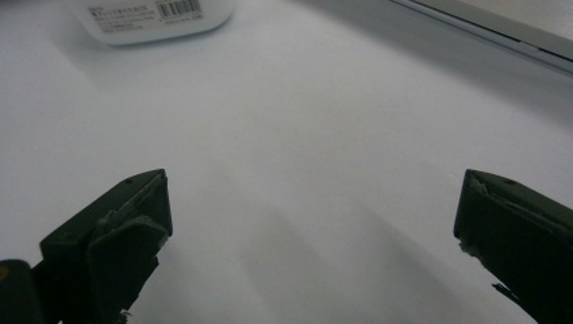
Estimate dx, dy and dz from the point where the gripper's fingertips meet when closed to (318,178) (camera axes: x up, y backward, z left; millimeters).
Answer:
(-2, -26, -6)

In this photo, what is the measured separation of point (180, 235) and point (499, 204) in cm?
11.6

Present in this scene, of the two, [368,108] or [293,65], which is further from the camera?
[293,65]

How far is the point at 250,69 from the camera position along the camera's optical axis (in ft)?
0.606

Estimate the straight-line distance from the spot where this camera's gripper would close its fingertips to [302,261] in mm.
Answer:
34

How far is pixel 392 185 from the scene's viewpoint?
0.134 m

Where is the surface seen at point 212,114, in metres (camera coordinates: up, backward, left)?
(0.027, -0.166, 0.041)

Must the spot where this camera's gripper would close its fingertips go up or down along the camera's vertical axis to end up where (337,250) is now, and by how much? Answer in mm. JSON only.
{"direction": "down", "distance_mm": 30}

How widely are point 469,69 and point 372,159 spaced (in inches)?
3.52

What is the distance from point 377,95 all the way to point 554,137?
0.086m

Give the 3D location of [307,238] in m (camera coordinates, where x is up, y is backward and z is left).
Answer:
(-0.032, -0.124, -0.009)

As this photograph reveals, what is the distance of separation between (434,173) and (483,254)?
0.063 metres

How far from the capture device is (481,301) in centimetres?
10.6

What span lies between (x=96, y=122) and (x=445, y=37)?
22.1cm

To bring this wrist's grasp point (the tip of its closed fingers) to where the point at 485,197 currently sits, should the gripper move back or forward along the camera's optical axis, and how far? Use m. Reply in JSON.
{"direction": "back", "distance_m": 0.037}

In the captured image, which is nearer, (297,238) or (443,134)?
(297,238)

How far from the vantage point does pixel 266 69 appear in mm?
184

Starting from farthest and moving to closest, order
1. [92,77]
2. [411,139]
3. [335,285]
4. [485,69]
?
[92,77] → [485,69] → [411,139] → [335,285]

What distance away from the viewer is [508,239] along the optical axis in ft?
0.230

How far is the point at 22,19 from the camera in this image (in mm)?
235

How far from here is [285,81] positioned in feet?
0.579

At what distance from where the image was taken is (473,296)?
10.7 centimetres

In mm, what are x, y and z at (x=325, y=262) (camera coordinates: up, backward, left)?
(-41, -118, -16)

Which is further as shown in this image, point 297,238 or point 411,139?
point 411,139

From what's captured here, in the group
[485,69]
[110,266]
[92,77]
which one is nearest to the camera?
[110,266]

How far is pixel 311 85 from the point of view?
0.173 meters

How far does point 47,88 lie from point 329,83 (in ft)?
0.590
